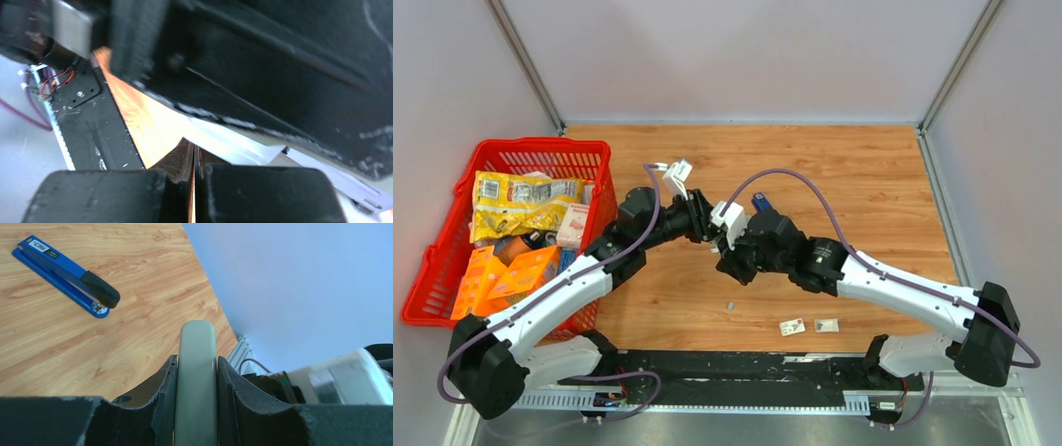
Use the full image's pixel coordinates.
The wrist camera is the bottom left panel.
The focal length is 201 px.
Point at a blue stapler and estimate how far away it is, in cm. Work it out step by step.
Location: (65, 274)
Edges: (57, 288), (76, 262)
Size in the image = sqrt((76 - 57)**2 + (288 - 262)**2) = 32 px
Actual size ~ 5.2 cm
Distance from the camera = focal length * actual size / size in the image = 201 * 5.2 / 32 = 32.7 cm
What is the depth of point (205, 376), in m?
0.125
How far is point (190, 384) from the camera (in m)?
0.124
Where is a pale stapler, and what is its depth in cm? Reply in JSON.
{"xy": [197, 340], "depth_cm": 13.8}
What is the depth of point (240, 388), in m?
0.088
